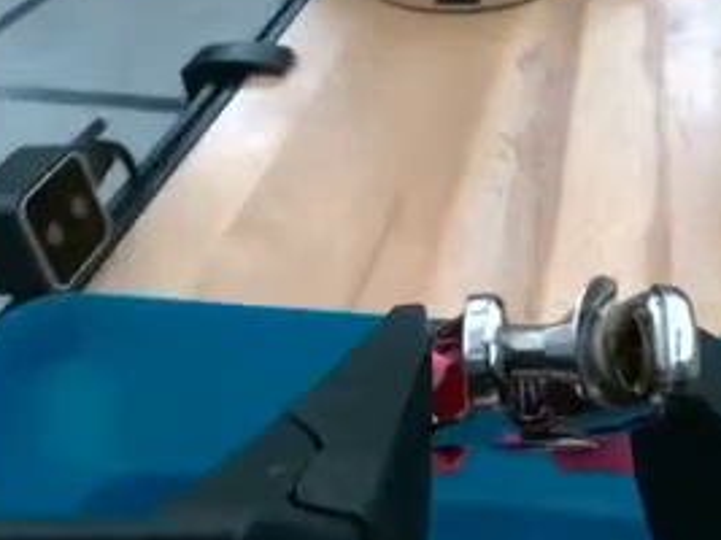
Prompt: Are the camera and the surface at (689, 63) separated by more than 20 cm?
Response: Yes.

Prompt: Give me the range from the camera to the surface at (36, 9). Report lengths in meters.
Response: It's roughly 2.749 m from the lens.

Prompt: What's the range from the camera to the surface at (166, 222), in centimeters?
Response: The surface at (166, 222) sits about 39.5 cm away.

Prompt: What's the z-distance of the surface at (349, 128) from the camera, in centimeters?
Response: 44.2 cm or so.

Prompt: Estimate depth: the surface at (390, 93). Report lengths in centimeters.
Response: Roughly 46.5 cm.

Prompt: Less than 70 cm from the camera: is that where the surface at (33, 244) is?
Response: Yes.

